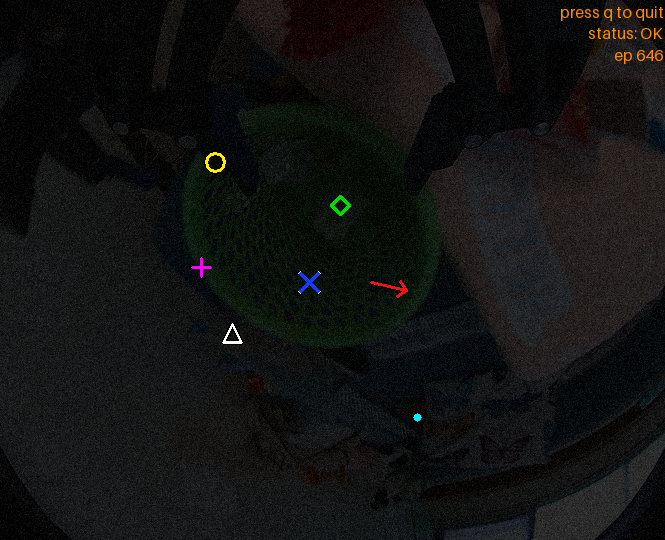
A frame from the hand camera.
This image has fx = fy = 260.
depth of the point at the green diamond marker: 41.2 centimetres
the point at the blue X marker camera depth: 37.9 centimetres
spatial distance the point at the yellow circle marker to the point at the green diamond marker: 33.3 centimetres
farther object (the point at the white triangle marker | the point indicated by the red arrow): the point at the white triangle marker
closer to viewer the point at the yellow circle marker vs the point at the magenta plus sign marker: the point at the yellow circle marker
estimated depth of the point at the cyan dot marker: 90.6 centimetres
